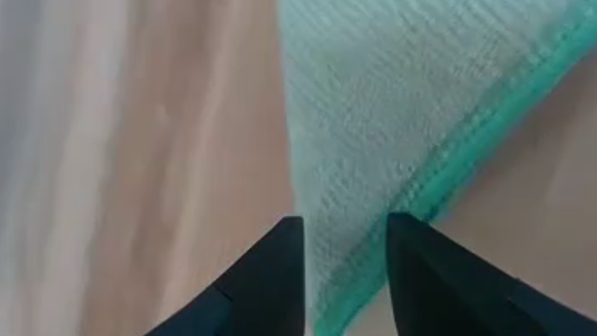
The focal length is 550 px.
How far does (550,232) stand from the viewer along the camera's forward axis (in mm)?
115

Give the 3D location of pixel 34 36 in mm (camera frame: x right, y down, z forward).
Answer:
(-85, -42, 172)

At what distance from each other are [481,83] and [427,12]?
0.063 ft

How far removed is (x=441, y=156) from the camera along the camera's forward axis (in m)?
0.120

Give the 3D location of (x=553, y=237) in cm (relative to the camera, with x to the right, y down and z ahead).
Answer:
(5.3, 1.4, 11.4)

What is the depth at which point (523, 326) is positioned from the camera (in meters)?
0.063

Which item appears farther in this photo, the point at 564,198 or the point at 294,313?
the point at 564,198

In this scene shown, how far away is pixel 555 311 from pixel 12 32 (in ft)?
0.585

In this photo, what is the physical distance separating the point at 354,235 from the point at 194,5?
0.243 feet

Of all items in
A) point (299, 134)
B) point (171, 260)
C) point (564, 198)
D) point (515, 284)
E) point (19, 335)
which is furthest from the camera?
point (19, 335)

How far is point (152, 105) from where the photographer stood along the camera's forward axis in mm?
155

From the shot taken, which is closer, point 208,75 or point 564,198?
point 564,198

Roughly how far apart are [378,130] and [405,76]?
0.54 inches

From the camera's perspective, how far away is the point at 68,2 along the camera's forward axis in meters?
0.165

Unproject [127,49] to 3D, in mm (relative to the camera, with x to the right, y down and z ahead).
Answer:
(-50, -34, 157)

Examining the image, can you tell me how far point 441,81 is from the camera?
0.119 m

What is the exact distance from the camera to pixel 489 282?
2.97 inches

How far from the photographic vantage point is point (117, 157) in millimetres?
163

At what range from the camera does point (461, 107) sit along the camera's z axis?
118 mm

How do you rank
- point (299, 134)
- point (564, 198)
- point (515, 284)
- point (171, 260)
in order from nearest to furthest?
point (515, 284) < point (564, 198) < point (299, 134) < point (171, 260)

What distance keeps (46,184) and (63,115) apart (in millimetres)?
24
